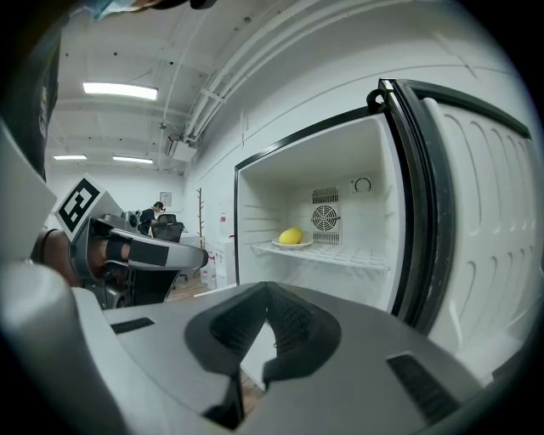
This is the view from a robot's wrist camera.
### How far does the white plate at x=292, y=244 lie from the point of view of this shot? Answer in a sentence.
The photo places the white plate at x=292, y=244 at a depth of 0.34 m.

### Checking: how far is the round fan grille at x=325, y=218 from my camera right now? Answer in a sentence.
The distance from the camera to the round fan grille at x=325, y=218 comes out to 0.40 m.

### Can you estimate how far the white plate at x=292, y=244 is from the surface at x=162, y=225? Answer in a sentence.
distance from the surface at x=162, y=225 to the white plate at x=292, y=244 is roughly 1.98 m

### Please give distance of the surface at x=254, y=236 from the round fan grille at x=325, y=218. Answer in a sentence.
As the crow flies, the surface at x=254, y=236 to the round fan grille at x=325, y=218 is 0.24 m.

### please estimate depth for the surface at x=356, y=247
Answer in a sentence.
From the viewpoint of this photo, the surface at x=356, y=247 is 0.33 m away.

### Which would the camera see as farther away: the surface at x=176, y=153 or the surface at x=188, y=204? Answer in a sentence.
In terms of distance to the camera, between the surface at x=176, y=153 and the surface at x=188, y=204 the larger belongs to the surface at x=188, y=204.

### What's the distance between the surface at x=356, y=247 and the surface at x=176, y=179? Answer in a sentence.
The straight-line distance between the surface at x=356, y=247 and the surface at x=176, y=179 is 5.21 m.

